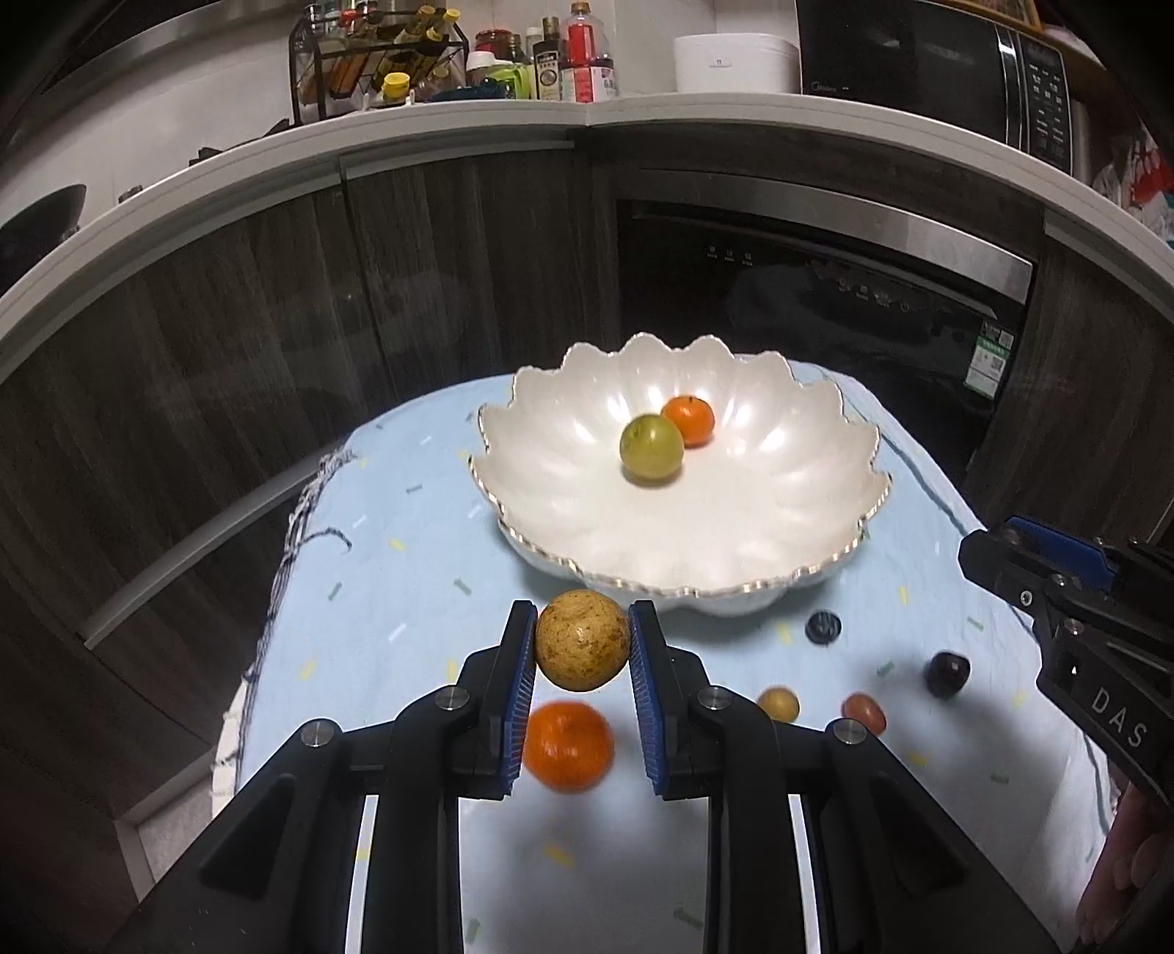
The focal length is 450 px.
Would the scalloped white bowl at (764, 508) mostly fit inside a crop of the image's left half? no
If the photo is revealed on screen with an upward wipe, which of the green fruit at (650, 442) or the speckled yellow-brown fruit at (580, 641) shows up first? the speckled yellow-brown fruit
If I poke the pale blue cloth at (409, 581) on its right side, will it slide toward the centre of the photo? no
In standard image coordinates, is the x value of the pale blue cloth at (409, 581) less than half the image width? yes
